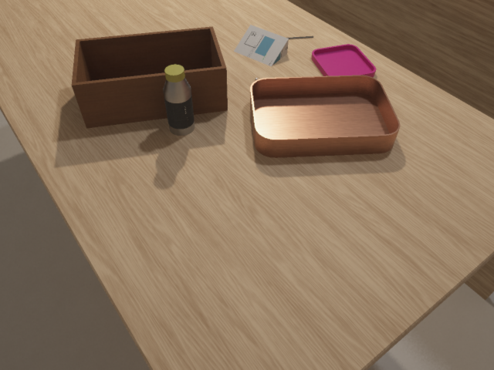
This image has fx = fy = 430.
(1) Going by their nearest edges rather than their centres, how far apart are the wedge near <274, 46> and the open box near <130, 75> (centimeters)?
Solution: 7.3 centimeters
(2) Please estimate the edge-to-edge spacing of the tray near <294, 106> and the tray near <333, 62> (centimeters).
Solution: 3.1 centimeters
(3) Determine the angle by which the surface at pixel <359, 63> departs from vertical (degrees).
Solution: 89°
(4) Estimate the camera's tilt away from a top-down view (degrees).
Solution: 42°
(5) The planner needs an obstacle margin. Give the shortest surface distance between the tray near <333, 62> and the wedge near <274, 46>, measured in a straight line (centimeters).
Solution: 5.2 centimeters
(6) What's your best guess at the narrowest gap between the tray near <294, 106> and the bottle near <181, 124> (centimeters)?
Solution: 10.2 centimeters
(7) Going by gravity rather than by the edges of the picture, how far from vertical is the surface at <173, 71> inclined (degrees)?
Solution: 89°
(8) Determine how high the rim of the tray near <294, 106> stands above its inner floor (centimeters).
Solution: 3.8 centimeters
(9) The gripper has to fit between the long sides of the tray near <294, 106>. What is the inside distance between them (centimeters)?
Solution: 16.4 centimeters
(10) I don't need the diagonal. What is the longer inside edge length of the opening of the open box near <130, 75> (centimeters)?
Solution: 23.8 centimeters
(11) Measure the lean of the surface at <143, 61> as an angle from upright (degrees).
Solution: 0°
